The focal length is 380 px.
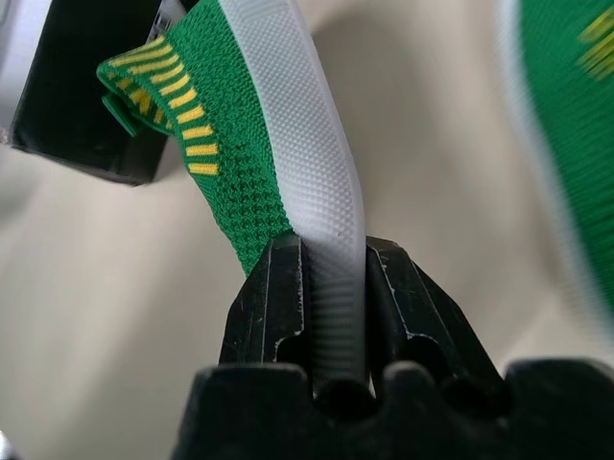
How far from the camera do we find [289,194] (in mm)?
92

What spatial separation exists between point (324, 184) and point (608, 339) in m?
0.100

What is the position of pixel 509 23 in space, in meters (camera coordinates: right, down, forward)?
(0.072, -0.071, 0.129)

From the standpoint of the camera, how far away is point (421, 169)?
13.7 cm

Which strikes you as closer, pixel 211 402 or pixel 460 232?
pixel 211 402

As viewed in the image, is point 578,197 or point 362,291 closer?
point 362,291

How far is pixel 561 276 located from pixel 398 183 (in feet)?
0.197

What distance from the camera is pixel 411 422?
0.167ft

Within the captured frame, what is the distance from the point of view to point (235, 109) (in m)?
0.105

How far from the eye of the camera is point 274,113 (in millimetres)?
95

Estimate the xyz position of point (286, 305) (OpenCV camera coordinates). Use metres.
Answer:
(-0.003, 0.013, 0.064)

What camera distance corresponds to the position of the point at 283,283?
0.226 ft

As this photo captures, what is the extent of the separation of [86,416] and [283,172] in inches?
6.84

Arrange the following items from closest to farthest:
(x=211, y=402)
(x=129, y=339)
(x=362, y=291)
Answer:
(x=211, y=402) < (x=362, y=291) < (x=129, y=339)

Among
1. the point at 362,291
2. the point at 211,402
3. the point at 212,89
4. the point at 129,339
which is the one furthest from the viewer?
the point at 129,339

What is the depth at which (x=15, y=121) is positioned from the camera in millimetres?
124

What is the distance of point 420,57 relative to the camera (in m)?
0.142

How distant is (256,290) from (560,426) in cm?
4.9

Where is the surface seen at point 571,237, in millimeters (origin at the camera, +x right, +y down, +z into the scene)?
(84, 2, 117)

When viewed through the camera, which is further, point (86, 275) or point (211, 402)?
point (86, 275)

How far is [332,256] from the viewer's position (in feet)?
0.267

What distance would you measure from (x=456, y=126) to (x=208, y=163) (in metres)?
0.088

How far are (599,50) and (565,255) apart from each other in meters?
0.063
